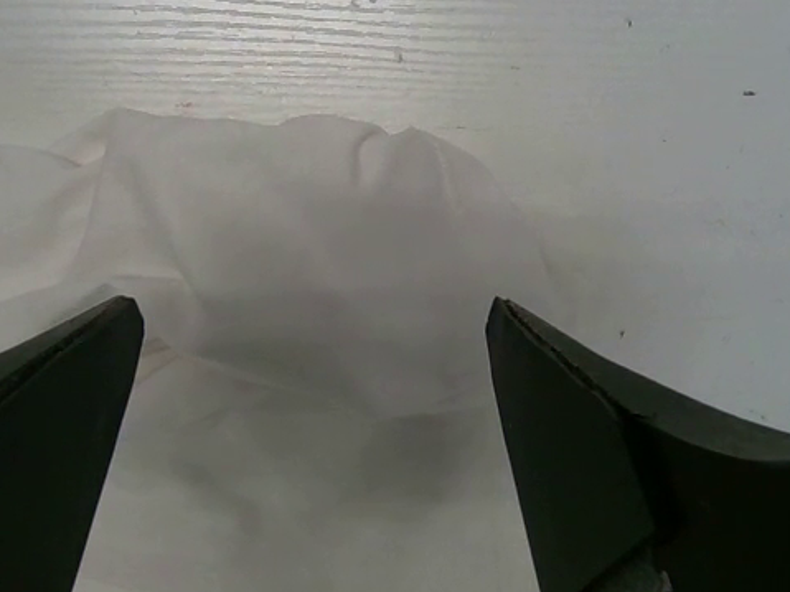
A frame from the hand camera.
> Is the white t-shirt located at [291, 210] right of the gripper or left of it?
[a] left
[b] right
a
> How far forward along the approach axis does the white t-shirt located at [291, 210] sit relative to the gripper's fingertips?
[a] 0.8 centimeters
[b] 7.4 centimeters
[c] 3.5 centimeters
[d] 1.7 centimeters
b
